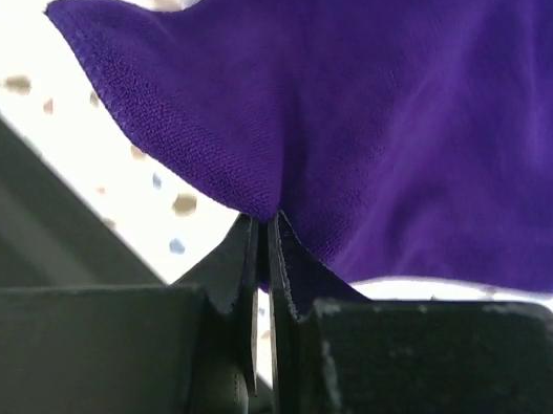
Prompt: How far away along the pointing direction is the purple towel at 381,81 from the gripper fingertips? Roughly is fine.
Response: 6 centimeters

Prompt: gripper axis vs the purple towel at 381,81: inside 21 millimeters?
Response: no

